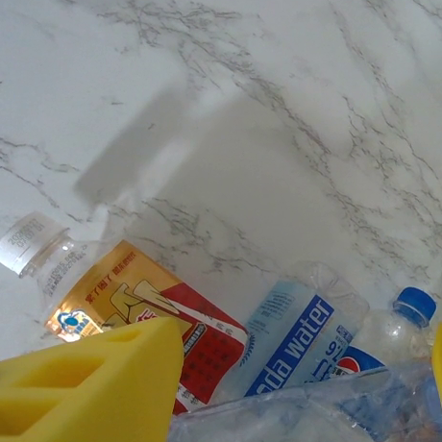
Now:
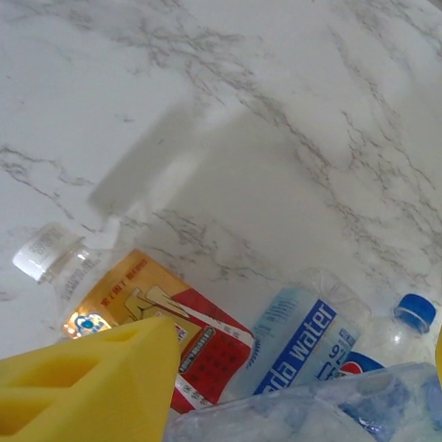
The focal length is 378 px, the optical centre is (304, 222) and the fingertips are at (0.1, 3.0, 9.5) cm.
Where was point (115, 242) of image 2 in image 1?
[103, 233]
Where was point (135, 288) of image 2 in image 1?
[122, 284]
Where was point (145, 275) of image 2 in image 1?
[133, 269]
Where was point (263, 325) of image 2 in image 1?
[258, 320]
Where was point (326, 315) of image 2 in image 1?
[323, 311]
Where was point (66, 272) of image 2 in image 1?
[50, 265]
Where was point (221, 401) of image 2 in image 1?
[213, 400]
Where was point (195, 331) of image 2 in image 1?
[186, 328]
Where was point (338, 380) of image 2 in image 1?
[334, 380]
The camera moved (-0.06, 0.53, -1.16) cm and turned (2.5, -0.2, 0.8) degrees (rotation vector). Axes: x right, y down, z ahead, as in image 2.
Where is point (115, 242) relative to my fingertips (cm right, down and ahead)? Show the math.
In image 1: (103, 233)
Lens distortion: small
Without the rotation = (103, 233) rotated by (-2.5, 0.2, -0.8) degrees = (105, 252)
Parallax in x = 105 - 115 = -10 px
Pixels from centre = 105 - 304 = -199 px
Depth = (focal length · move right - pixels from centre · move ahead) / parallax = (378 · (-0.06) - (-199) · (-1.16)) / (-10) = (-22.68 - 230.84) / (-10) = -253.52 / (-10) = 25.4 cm
Right of the camera = (x - centre x) · depth / focal length = (115 - 304) · 25.4 / 378 = -12.7 cm
Down from the camera = (y - centre y) · depth / focal length = (242 - 222) · 25.4 / 378 = 1.3 cm
Offset = (right, down, depth) - fingertips = (-12.7, 1.3, 25.4) - (0.1, 3.0, 9.5) = (-12.8, -1.7, 15.9) cm
If I closed now, would that point be between the fingertips? no
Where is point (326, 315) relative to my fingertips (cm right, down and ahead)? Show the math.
In image 1: (323, 311)
Lens distortion: small
Without the rotation = (323, 311) rotated by (-2.5, 0.2, -0.8) degrees = (326, 328)
Parallax in y = 328 - 315 = 13 px
Pixels from centre = 328 - 222 = 106 px
Depth = (focal length · move down - pixels from centre · move ahead) / parallax = (378 · 0.53 - 106 · (-1.16)) / 13 = (200.34 - (-122.96)) / 13 = 323.3 / 13 = 24.9 cm
Right of the camera = (x - centre x) · depth / focal length = (326 - 304) · 24.9 / 378 = 1.4 cm
Down from the camera = (y - centre y) · depth / focal length = (315 - 222) · 24.9 / 378 = 6.1 cm
Offset = (right, down, depth) - fingertips = (1.4, 6.1, 24.9) - (0.1, 3.0, 9.5) = (1.3, 3.1, 15.4) cm
If I closed now, would that point be between the fingertips? no
